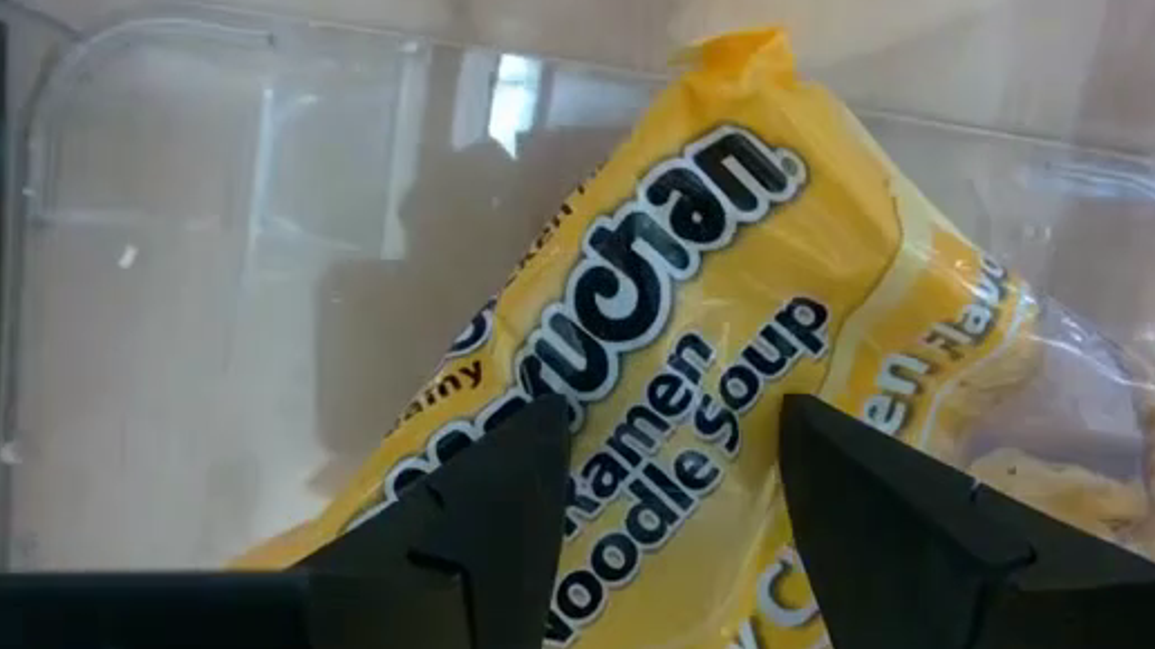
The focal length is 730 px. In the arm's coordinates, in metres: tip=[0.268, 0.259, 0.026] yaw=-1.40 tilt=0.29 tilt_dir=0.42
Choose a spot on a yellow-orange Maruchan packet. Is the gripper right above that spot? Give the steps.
Yellow-orange Maruchan packet: pixel (746, 274)
Spot straight below the gripper: (668, 429)
Offset right in the image ≈ 0.010 m
Offset up in the image ≈ 0.024 m
Image right, in the arm's axes = (cos(yaw), sin(yaw)) = (cos(-1.40), sin(-1.40)) = (0.170, -0.985)
Image up, in the arm's axes = (-sin(yaw), cos(yaw)) = (0.985, 0.170)
Move = offset right × image right + offset up × image up = 0.010 × (0.170, -0.985) + 0.024 × (0.985, 0.170) = (0.025, -0.006) m
Goal = tip + move = (0.268, 0.259) + (0.025, -0.006) = (0.293, 0.253) m
Length of the move = √(0.025² + (-0.006)²) = 0.026 m
Lined up (within 0.02 m)? 0.026 ≥ 0.02, so no
